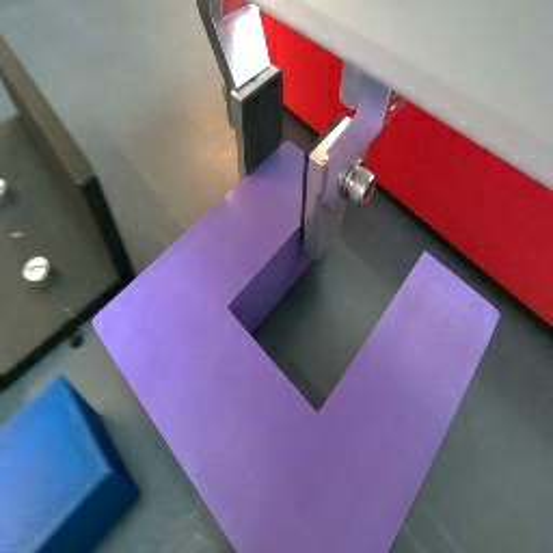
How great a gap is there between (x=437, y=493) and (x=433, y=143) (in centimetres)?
10.7

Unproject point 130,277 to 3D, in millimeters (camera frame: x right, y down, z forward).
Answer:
(-63, 1, 151)

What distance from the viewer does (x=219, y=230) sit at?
0.141m

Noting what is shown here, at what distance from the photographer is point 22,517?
3.41 inches

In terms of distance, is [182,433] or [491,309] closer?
[182,433]

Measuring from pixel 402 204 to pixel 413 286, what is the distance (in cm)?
6.0

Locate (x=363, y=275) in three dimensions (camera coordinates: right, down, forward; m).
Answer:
(0.044, 0.000, 0.159)

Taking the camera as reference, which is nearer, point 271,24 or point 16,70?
point 16,70

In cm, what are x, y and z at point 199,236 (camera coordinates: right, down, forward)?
(-2.9, -1.2, 14.0)

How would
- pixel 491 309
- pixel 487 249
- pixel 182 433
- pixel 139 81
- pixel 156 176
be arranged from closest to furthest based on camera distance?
pixel 182 433 < pixel 491 309 < pixel 487 249 < pixel 156 176 < pixel 139 81

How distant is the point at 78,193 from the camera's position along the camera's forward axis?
0.120 metres

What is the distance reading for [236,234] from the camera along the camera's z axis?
5.54 inches

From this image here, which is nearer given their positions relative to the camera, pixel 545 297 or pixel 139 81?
pixel 545 297

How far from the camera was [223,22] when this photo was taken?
12.7 cm

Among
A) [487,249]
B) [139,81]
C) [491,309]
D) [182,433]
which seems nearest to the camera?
[182,433]

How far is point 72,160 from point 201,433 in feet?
0.275

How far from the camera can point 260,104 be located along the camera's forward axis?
0.143 m

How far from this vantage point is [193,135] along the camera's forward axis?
0.200 metres

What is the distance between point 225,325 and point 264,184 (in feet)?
0.186

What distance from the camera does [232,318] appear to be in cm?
12.3

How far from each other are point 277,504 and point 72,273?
115 mm

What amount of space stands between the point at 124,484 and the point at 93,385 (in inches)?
1.65

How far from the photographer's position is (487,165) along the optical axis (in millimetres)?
135
